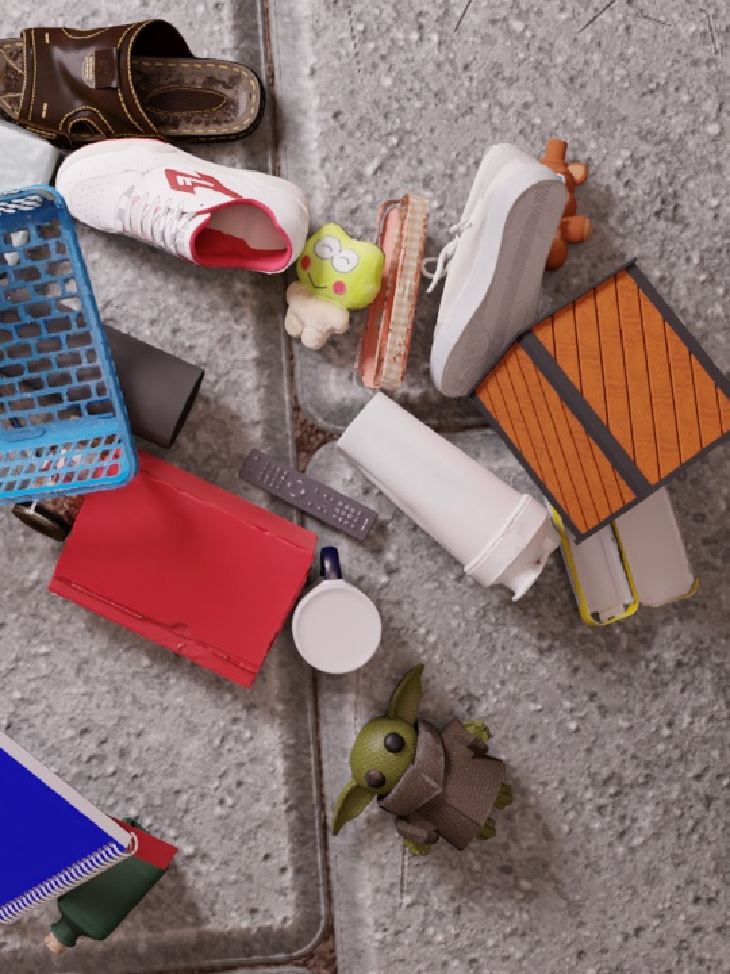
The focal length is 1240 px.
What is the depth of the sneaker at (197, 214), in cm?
112.6
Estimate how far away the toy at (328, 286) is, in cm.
116.6
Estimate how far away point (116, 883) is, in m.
1.12
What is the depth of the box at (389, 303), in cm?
116.3
